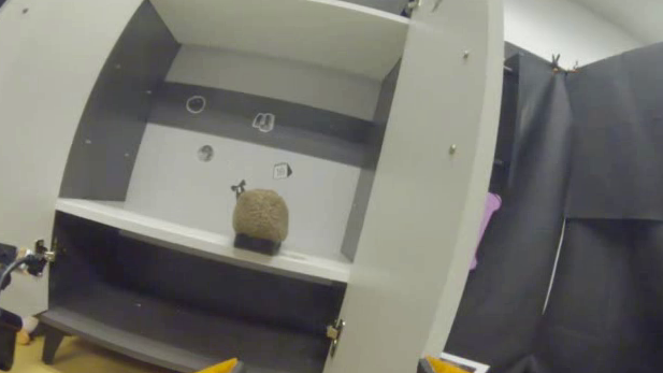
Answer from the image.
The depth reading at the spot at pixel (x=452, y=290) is 195 millimeters.
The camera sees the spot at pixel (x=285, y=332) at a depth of 574 millimeters.
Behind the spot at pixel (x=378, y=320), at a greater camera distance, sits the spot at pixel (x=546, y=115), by 754 millimeters.
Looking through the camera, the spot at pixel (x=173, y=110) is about 698 millimeters away.
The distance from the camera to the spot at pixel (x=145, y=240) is 635 millimeters.
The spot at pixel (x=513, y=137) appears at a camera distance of 1015 millimeters.
